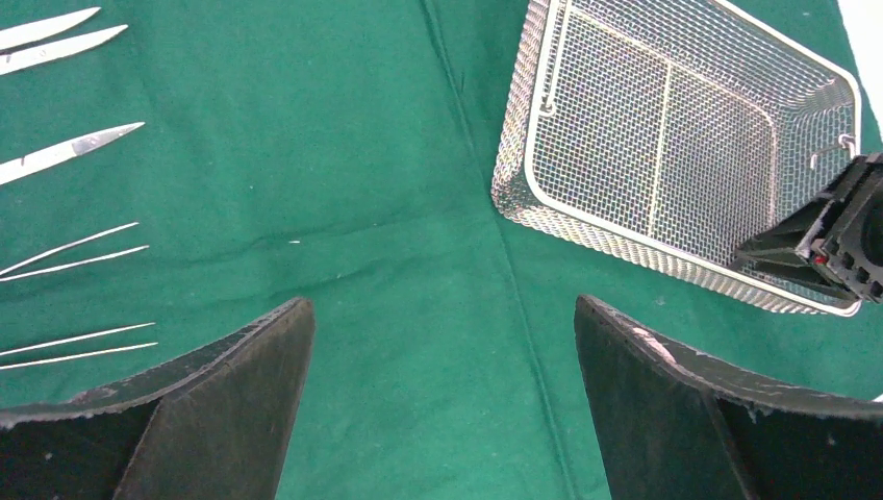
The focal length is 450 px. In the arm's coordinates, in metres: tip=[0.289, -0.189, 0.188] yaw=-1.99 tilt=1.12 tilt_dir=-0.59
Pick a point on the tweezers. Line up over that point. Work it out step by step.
Tweezers: at (38, 30)
Spot straight below the gripper: (361, 328)
Offset right in the picture ≈ -0.203 m
Offset up in the picture ≈ 0.175 m
Picture right, in the arm's axes = (cos(yaw), sin(yaw)) = (cos(-1.99), sin(-1.99)) = (-0.407, -0.913)
Picture up, in the arm's axes = (-sin(yaw), cos(yaw)) = (0.913, -0.407)
Move = offset right × picture right + offset up × picture up = -0.203 × (-0.407, -0.913) + 0.175 × (0.913, -0.407) = (0.242, 0.114) m
Goal = tip + move = (0.289, -0.189) + (0.242, 0.114) = (0.531, -0.075) m
Length of the move = √(0.242² + 0.114²) = 0.268 m
Lined up to begin with (within 0.02 m)? 0.268 ≥ 0.02, so no
